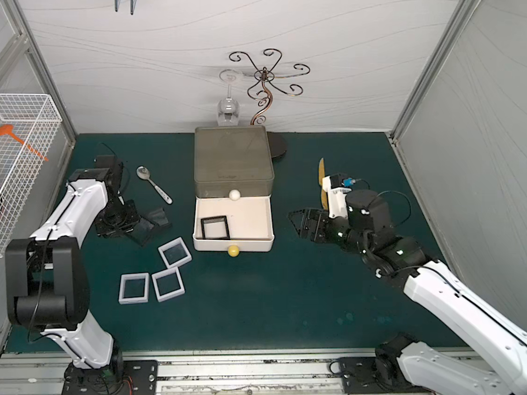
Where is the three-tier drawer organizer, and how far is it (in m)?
(234, 178), 0.853 m
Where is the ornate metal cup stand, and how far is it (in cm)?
(259, 91), 86.9 cm
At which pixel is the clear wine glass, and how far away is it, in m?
(228, 108), 0.971 m
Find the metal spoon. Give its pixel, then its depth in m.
(142, 171), 1.109 m
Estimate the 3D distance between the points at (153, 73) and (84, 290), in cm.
74.0
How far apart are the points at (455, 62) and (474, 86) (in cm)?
11.2
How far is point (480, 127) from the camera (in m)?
0.88
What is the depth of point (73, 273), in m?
0.47
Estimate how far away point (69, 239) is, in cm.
48.0
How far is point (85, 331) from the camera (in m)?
0.55
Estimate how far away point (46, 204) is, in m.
1.10
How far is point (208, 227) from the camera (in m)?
0.91
